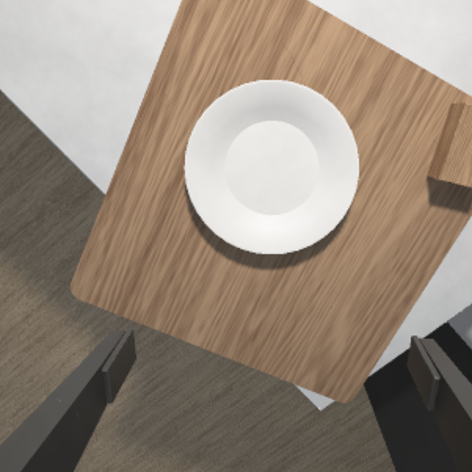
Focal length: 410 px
Along the gripper's pointing direction, how far is the fingertip plane from the block? A rough figure will do. Spell it out.

thirty centimetres

Estimate the distance from the camera to the plate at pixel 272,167. A rough figure will do. Spell it out.

forty-three centimetres

What up/down adjustment of the end effector, in its own frame, centers it on the block? A rough figure will do. Spell it out.

three centimetres up

Work out how the tool tip must move in its own frame to touch the spot at pixel 5,19. A rough figure will do. Spell it out.

twenty-five centimetres left, then fourteen centimetres up, then thirty-one centimetres forward

Fingertips to the spot at pixel 256,39: how far? A rough figure will do. Spell it out.

thirty-five centimetres

